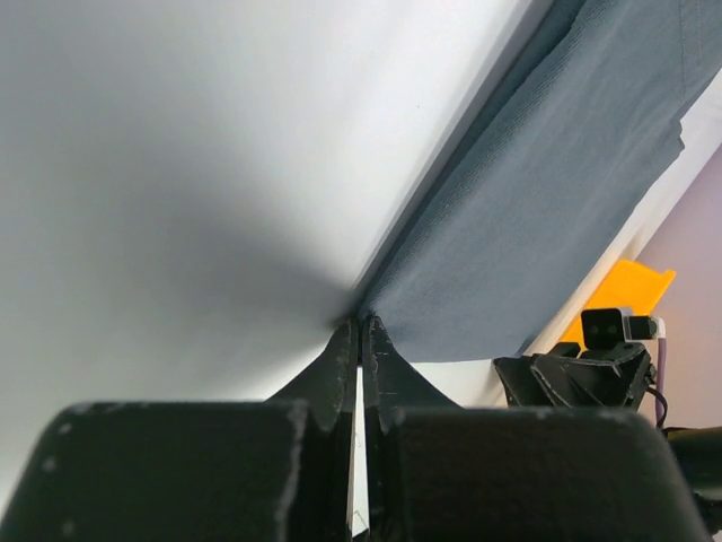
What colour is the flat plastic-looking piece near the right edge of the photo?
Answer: It is a bright orange-yellow.
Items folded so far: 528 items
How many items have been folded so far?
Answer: 528 items
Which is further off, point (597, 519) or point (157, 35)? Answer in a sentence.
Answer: It would be point (157, 35).
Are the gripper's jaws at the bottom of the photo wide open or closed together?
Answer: Closed, or very nearly closed
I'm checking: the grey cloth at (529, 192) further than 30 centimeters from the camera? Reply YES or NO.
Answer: NO
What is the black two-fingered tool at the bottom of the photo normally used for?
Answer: Gripping and picking up objects
